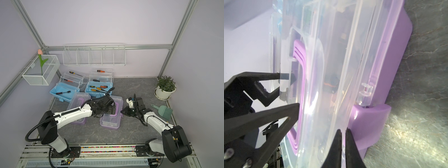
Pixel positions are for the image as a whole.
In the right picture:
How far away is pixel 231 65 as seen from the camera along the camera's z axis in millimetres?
604

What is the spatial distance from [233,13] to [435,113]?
899 mm

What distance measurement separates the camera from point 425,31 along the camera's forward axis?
4.18 inches

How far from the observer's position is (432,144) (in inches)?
4.17

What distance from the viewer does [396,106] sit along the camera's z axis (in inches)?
5.35

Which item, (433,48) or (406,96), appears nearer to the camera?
(433,48)

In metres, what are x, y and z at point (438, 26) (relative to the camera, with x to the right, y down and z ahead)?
(0.116, -0.061, 0.097)

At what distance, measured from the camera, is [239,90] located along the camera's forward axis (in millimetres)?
150

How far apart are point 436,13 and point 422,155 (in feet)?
0.53

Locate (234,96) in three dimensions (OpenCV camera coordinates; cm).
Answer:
(-13.8, 1.6, 13.9)

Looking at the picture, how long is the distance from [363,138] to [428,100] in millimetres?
91

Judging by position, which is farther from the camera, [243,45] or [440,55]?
[243,45]

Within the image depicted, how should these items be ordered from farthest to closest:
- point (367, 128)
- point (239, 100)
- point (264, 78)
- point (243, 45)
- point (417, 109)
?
1. point (243, 45)
2. point (264, 78)
3. point (239, 100)
4. point (417, 109)
5. point (367, 128)

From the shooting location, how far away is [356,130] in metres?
0.09

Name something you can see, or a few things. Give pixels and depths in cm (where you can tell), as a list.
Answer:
- purple toolbox (396,58)
- grey table (440,72): 9.8 cm
- purple latch (370,120): 9.2 cm
- purple handle (303,81)

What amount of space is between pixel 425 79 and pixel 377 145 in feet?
0.41

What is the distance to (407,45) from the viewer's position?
0.398 ft

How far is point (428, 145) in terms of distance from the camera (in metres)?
0.11
